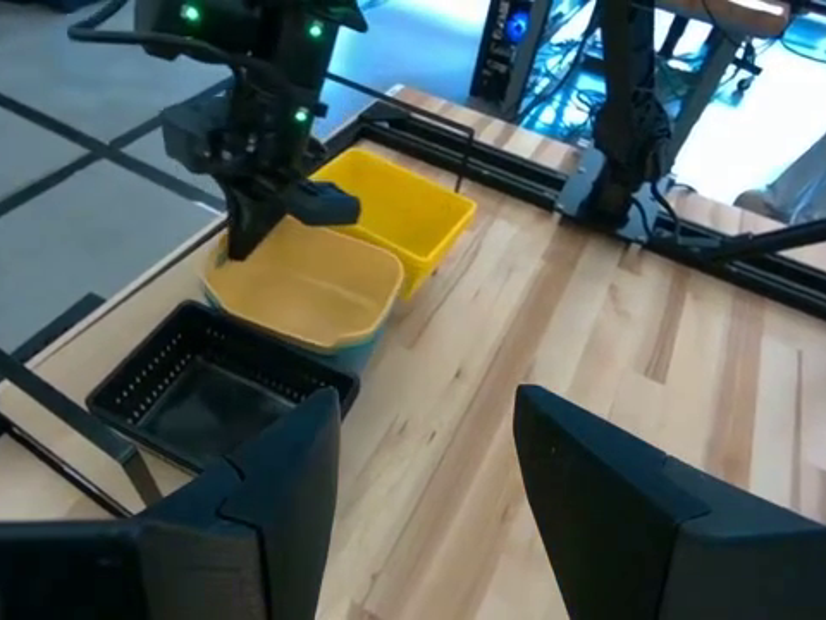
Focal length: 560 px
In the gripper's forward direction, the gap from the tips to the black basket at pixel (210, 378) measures 33.0 cm.
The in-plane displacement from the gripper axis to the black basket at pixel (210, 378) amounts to 15.1 cm to the left and 15.6 cm down.
